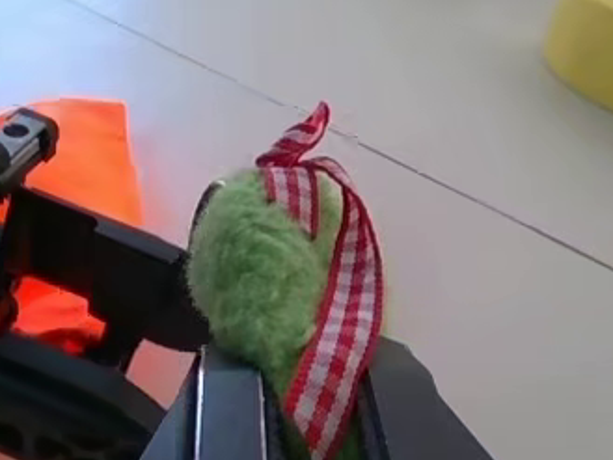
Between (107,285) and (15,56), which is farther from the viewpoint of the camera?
(15,56)

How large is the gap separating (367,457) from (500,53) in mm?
481

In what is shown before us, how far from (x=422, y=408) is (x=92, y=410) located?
0.08 metres

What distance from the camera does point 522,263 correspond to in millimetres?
322

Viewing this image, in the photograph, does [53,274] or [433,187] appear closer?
[53,274]

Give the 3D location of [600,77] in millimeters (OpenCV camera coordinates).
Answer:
(170, -87, 460)

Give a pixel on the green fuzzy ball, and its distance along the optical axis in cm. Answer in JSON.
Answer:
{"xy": [267, 267], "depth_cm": 8.0}

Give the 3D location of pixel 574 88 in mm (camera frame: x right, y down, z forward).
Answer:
(161, -84, 476)

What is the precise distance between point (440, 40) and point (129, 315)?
397 millimetres

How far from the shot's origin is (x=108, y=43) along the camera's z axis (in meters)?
0.48

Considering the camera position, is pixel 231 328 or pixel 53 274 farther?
pixel 53 274

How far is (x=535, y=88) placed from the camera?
1.553 ft

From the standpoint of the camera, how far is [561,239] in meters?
0.34

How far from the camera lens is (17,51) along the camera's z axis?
18.34 inches

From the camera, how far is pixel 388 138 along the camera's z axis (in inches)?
16.02

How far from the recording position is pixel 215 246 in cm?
8.4

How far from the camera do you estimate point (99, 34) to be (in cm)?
49.4
